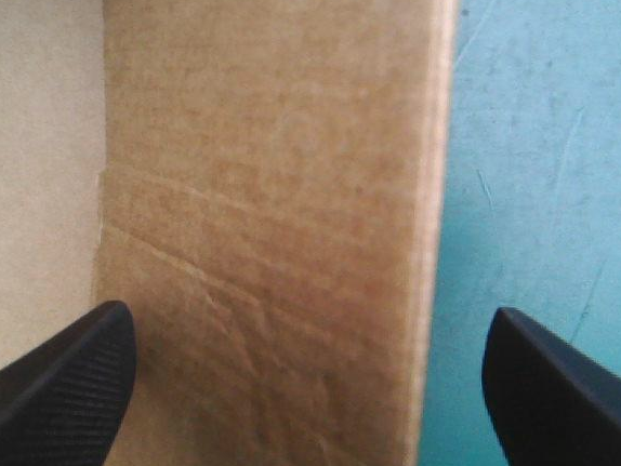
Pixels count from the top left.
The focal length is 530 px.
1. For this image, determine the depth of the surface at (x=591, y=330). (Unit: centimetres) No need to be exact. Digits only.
18
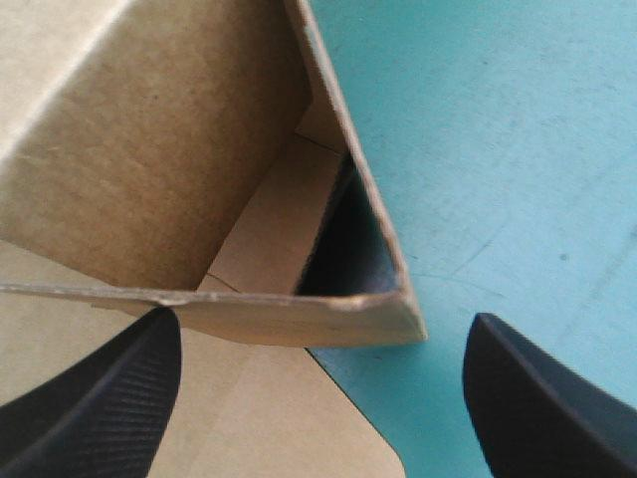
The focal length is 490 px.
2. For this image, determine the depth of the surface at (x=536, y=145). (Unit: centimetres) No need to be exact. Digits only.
27
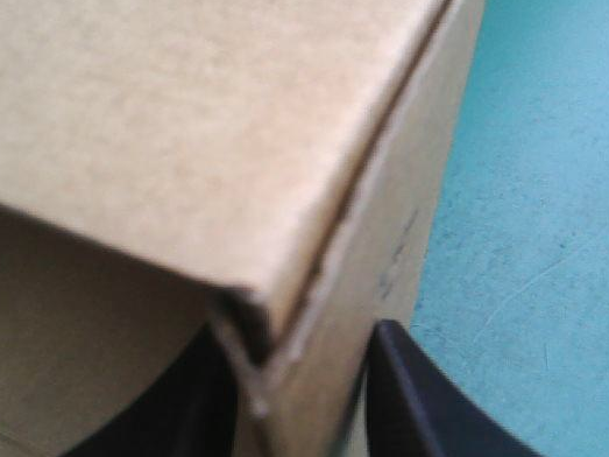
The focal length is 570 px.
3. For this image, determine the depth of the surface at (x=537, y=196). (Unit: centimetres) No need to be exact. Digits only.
29
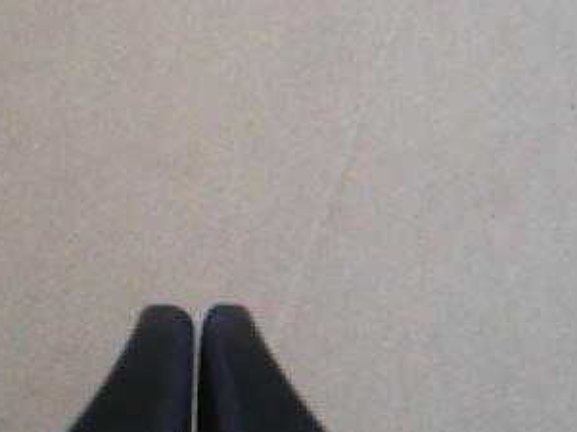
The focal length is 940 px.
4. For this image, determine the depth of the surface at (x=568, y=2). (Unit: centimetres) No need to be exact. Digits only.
33
